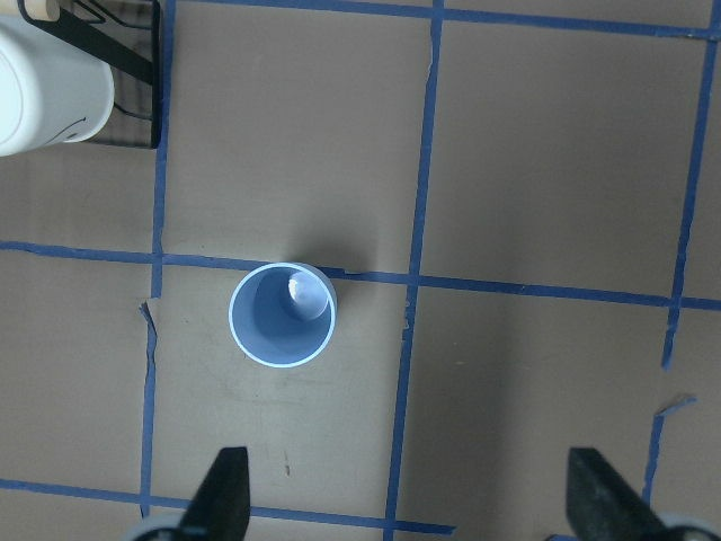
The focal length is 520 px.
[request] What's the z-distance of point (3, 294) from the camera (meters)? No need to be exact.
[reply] Approx. 0.50m
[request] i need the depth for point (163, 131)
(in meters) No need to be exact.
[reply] Approx. 0.48m
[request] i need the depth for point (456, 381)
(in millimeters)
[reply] Approx. 490mm
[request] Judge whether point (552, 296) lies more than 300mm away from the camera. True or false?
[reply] True
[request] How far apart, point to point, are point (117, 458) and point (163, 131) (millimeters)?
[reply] Approx. 316mm
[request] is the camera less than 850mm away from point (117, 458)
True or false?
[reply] True
